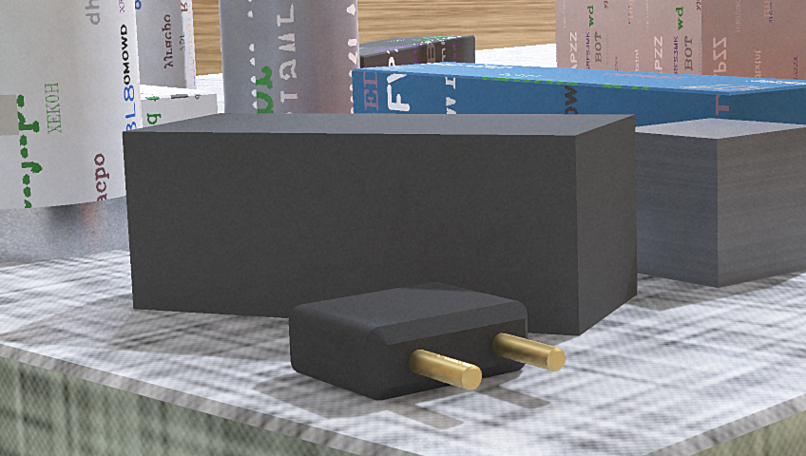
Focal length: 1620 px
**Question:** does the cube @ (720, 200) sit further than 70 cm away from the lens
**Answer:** no

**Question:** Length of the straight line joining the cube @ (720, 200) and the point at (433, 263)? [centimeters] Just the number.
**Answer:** 7.6

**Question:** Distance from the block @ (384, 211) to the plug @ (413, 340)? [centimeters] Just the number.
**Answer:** 6.4

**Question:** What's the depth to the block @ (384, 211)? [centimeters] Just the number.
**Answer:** 35.2

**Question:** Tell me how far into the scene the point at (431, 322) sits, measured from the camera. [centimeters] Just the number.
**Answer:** 29.7

